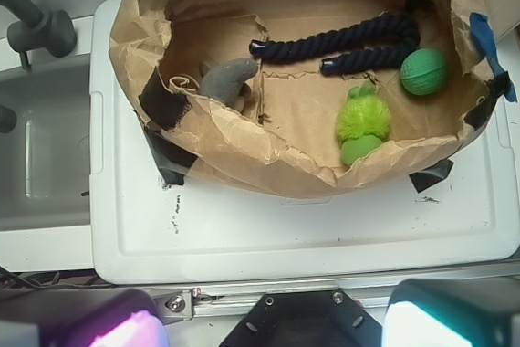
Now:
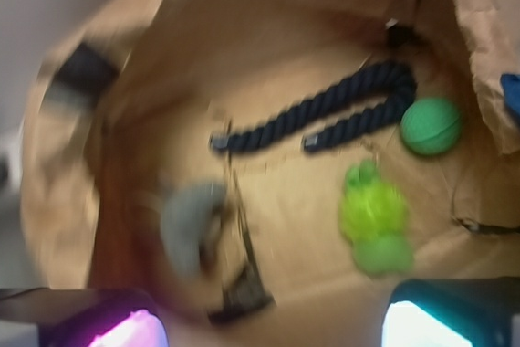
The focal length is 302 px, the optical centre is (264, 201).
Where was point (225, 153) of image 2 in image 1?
[259, 60]
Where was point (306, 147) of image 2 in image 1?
[322, 67]
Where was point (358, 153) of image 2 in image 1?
[363, 81]
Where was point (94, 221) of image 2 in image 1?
[166, 43]
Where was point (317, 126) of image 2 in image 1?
[334, 55]
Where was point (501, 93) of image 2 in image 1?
[468, 25]
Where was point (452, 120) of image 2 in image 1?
[440, 65]
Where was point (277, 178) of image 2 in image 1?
[295, 87]
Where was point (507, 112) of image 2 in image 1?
[471, 40]
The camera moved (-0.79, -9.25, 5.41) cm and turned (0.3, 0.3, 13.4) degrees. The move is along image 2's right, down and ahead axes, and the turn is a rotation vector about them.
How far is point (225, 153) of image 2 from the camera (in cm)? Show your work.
Match in image 1: (259, 60)
Lens distortion: small
Without the rotation = (259, 60) rotated by (-0.3, -0.3, -13.4) degrees = (225, 67)
Parallax in y = 67 − 153 = -86 px
Pixels from centre = 67 − 201 = -134 px
Depth = (focal length × move down − pixels from centre × move ahead) ÷ parallax = (302 × (-9.25) − (-134) × 5.41) ÷ (-86) = (-2793.5 − (-724.94)) ÷ (-86) = -2068.56 ÷ (-86) = 24.1 cm
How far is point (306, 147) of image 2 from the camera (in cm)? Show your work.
Match in image 1: (322, 67)
Lens distortion: small
Without the rotation = (322, 67) rotated by (-0.3, -0.3, -13.4) degrees = (288, 59)
Parallax in y = 59 − 147 = -88 px
Pixels from centre = 59 − 201 = -142 px
Depth = (focal length × move down − pixels from centre × move ahead) ÷ parallax = (302 × (-9.25) − (-142) × 5.41) ÷ (-88) = (-2793.5 − (-768.22)) ÷ (-88) = -2025.28 ÷ (-88) = 23.0 cm
